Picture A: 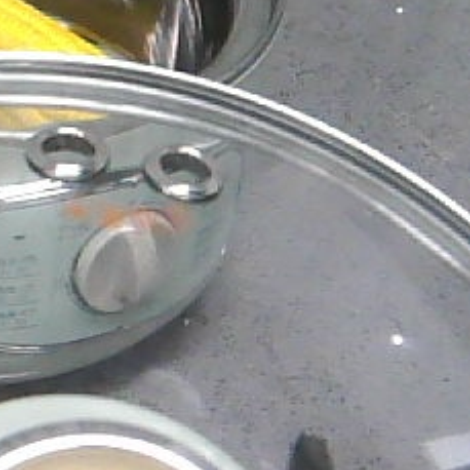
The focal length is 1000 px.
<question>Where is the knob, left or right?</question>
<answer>left</answer>
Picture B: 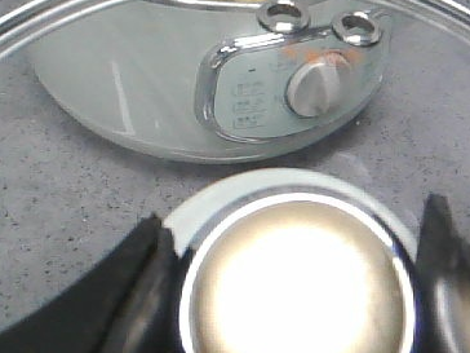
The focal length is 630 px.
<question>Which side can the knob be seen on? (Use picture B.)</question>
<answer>right</answer>
